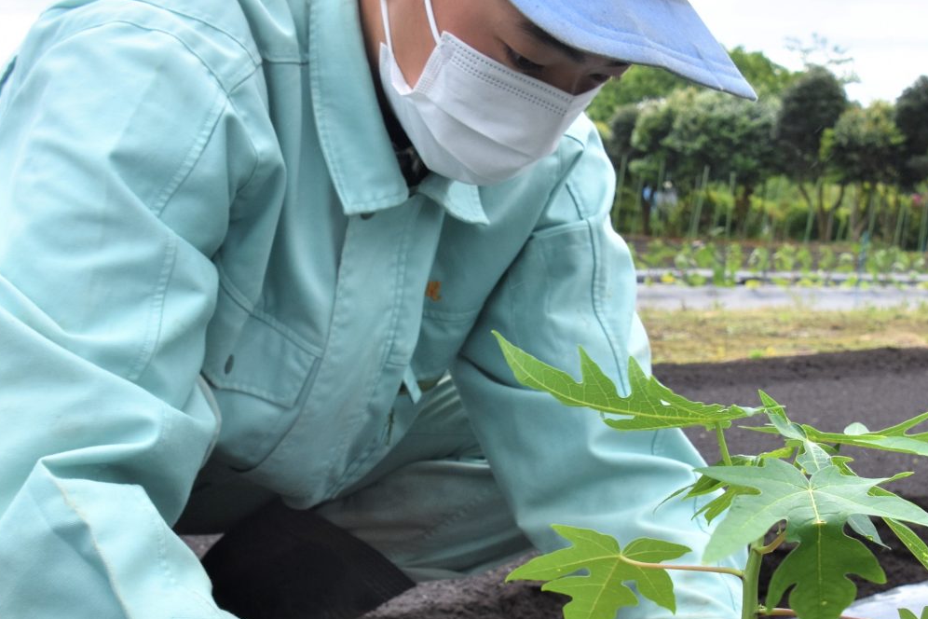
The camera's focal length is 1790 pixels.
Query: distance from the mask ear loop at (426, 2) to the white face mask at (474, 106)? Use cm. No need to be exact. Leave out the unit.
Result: 7
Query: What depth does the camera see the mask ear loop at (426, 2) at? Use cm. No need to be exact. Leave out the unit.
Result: 105
